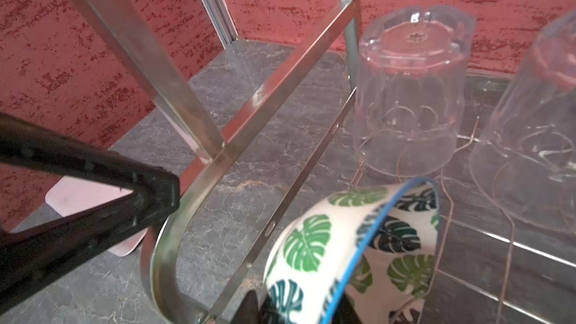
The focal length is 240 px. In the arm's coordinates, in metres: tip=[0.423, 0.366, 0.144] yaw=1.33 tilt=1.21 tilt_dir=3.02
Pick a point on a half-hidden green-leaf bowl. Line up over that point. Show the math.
Half-hidden green-leaf bowl: at (309, 240)
Where the gripper would land: (288, 304)
Error right in the image ≈ 0.015 m
Error up in the image ≈ 0.012 m
Image right, in the arm's axes = (cos(yaw), sin(yaw)) = (cos(1.33), sin(1.33)) = (0.238, 0.971)
Image up, in the arm's axes = (-sin(yaw), cos(yaw)) = (-0.971, 0.238)
Move = error right × image right + error up × image up = 0.015 × (0.238, 0.971) + 0.012 × (-0.971, 0.238) = (-0.008, 0.017) m
Goal = tip + move = (0.423, 0.366) + (-0.008, 0.017) = (0.415, 0.383) m
Length of the move = √((-0.008)² + 0.017²) = 0.019 m
Lined up already (within 0.02 m)? 0.019 < 0.02, so yes
